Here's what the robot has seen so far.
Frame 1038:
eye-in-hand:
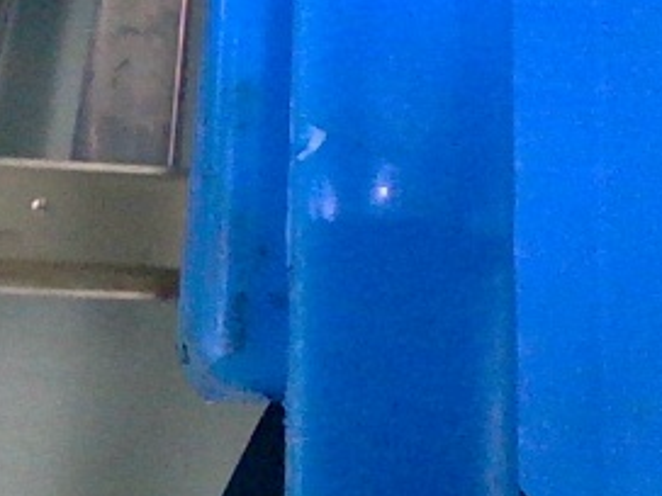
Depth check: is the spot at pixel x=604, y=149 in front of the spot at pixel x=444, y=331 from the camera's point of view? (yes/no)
no
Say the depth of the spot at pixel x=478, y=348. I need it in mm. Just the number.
66
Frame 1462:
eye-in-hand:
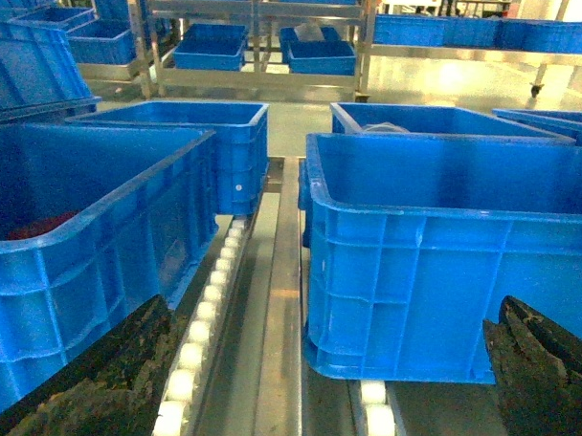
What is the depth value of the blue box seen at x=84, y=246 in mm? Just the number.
257
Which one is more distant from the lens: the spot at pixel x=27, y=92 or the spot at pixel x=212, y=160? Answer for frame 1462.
spot at pixel x=27, y=92
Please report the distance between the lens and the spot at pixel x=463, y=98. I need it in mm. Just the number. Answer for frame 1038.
67
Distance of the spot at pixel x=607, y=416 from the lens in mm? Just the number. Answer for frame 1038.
226
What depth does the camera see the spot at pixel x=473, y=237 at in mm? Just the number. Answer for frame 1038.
66
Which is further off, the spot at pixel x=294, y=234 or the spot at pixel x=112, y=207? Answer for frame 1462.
spot at pixel x=294, y=234
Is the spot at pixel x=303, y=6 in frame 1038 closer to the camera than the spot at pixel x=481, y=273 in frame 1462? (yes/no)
yes
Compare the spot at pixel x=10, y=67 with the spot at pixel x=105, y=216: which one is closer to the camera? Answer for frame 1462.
spot at pixel x=105, y=216
